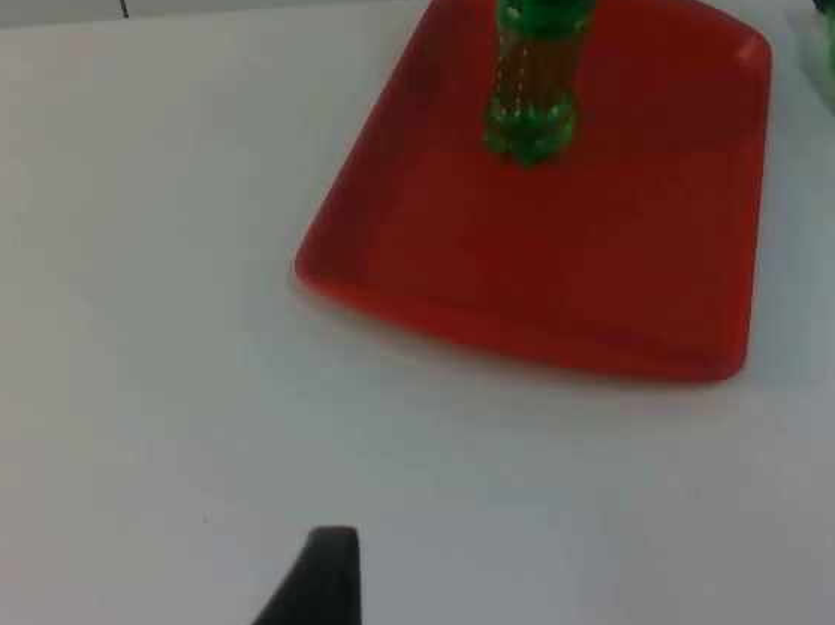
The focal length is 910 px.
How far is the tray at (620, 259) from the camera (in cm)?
58.3
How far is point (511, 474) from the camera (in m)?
0.46
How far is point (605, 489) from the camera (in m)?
0.45
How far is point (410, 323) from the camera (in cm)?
49.6
